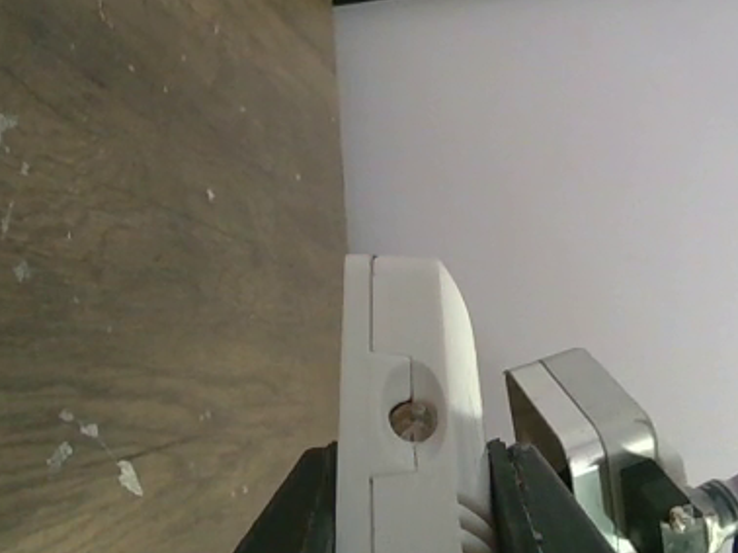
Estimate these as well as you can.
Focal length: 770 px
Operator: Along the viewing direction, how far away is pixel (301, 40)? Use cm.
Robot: Close to 64.3 cm.
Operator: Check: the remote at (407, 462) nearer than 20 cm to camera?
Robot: yep
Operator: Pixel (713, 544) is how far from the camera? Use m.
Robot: Maybe 0.173 m.
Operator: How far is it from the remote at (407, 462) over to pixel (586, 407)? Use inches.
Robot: Best guess: 4.8 in.
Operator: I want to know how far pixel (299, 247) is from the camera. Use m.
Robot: Depth: 0.592 m.
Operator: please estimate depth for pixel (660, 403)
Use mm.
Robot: Approximately 720 mm.
